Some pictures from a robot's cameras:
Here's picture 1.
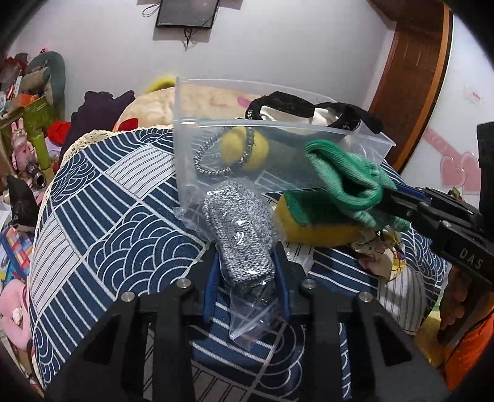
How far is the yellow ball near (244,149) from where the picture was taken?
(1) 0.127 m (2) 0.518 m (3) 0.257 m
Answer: 1
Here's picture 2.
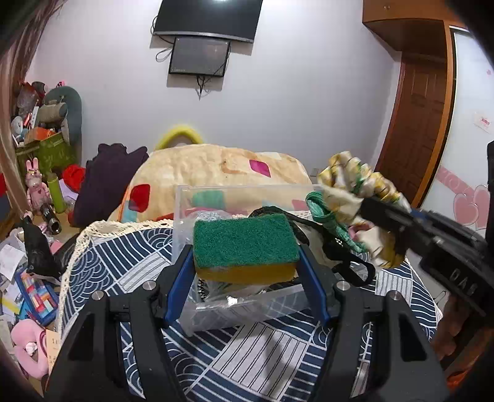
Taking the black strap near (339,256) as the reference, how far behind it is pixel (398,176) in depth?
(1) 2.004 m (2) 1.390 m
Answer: 2
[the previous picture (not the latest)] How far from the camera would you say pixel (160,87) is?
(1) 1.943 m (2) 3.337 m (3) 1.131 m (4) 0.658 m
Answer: 3
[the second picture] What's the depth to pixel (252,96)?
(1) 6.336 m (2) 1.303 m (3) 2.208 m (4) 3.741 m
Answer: 2
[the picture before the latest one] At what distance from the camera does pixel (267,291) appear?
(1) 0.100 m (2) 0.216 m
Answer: 1
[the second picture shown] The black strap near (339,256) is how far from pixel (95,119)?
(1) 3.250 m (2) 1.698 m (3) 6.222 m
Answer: 2
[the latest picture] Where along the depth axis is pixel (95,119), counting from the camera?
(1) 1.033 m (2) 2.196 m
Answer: 1
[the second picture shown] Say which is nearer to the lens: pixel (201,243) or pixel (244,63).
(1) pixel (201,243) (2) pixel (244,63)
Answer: 1
